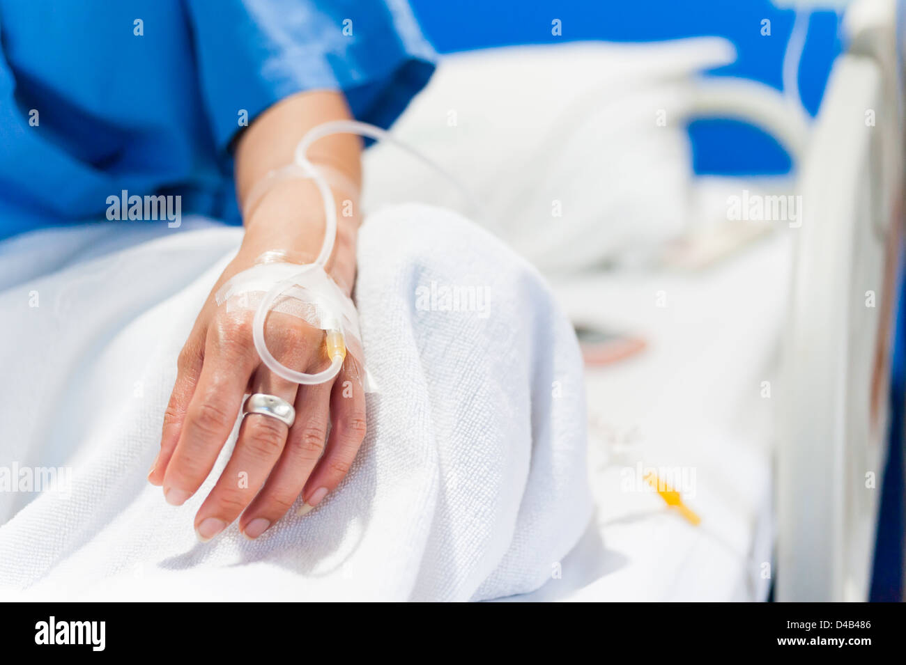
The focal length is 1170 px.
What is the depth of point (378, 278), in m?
0.640
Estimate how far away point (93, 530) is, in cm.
59.9
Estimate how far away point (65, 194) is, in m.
0.729
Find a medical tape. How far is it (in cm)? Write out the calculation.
Position in the image: (300, 304)
Edge pixels: (245, 269), (372, 381)
Size in pixels = √((372 − 245)² + (381 − 269)²) = 169 px
Actual size ≈ 8.5 cm
Distance from the camera = focal length × actual size / size in pixels = 1170 × 8.5 / 169 = 58.8 cm
